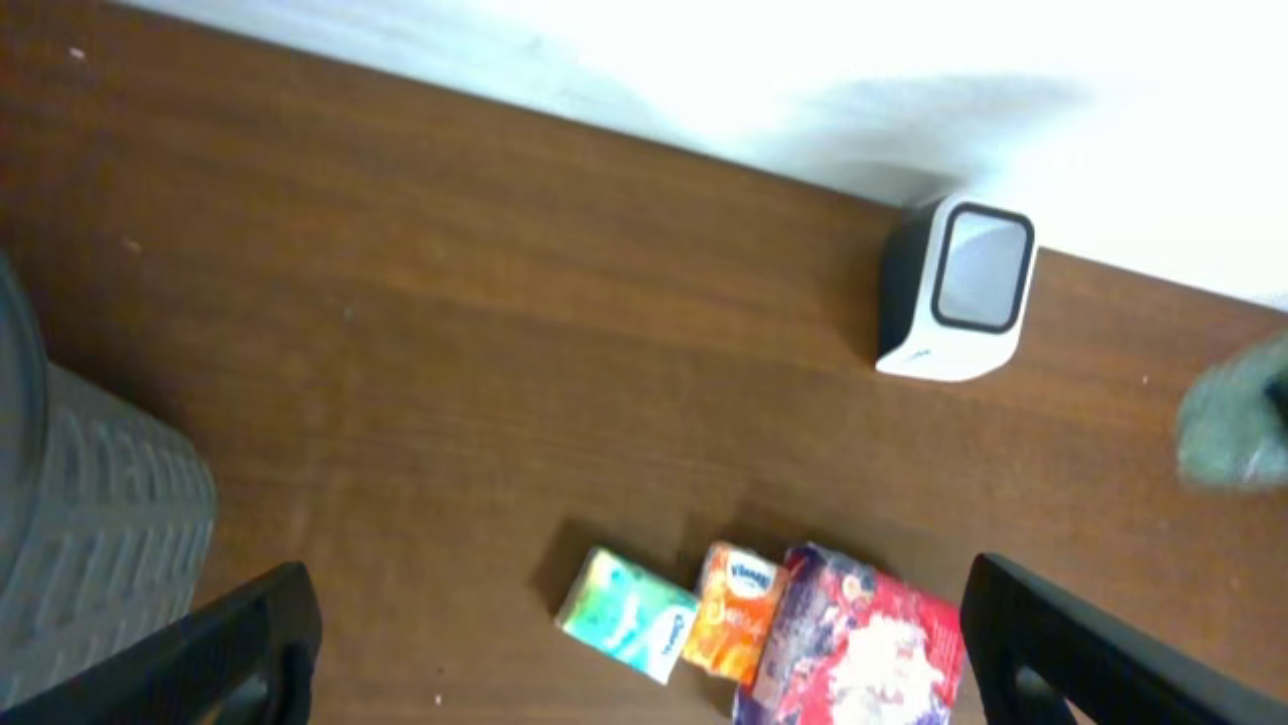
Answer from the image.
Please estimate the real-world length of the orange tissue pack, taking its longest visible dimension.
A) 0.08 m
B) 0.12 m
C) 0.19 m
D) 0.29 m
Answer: A) 0.08 m
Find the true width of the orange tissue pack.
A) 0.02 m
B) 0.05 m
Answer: B) 0.05 m
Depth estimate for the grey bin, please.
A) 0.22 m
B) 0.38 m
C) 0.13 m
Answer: A) 0.22 m
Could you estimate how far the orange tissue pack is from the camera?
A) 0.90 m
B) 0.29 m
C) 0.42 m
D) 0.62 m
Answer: C) 0.42 m
